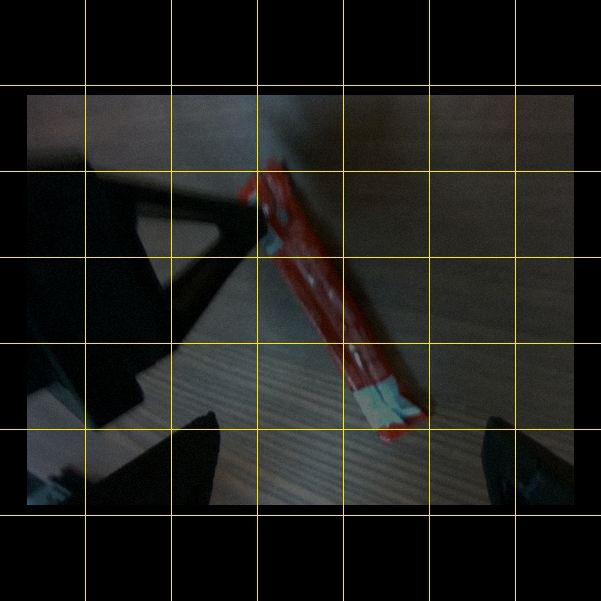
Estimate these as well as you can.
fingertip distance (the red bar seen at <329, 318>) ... 0.10 meters.
